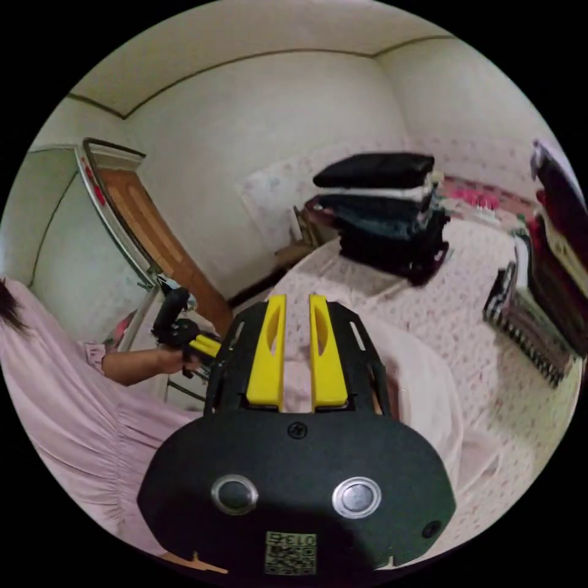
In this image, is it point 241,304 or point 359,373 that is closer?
point 359,373

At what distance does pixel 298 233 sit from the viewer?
1.987 m

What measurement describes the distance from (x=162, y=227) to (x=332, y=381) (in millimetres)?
2096

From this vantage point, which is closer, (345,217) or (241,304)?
(345,217)

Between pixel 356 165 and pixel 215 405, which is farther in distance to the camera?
pixel 356 165

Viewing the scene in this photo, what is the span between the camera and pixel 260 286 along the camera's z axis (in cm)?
226.1

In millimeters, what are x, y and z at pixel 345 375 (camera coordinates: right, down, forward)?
(22, 33, 67)

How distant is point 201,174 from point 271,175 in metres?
0.735

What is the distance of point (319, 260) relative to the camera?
30.71 inches

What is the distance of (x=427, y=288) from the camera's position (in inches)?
17.14

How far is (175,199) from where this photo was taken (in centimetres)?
138.5

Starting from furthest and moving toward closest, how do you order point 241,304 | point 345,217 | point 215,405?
point 241,304 → point 345,217 → point 215,405

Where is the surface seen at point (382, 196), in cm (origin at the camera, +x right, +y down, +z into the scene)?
(24.4, -27.9, 38.8)

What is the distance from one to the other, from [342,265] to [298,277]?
0.636 feet

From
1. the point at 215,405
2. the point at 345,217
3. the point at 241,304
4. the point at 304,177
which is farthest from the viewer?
the point at 241,304

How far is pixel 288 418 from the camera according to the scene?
0.048m

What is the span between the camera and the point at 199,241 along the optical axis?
1734 mm

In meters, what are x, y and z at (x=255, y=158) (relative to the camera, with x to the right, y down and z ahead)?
(-0.394, -1.431, 1.389)

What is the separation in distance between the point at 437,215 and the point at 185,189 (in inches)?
81.00

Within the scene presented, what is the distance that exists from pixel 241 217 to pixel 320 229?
34.84 inches

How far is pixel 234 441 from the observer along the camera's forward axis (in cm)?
4.0

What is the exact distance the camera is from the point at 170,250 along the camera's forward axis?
1.449m

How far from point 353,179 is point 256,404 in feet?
1.889
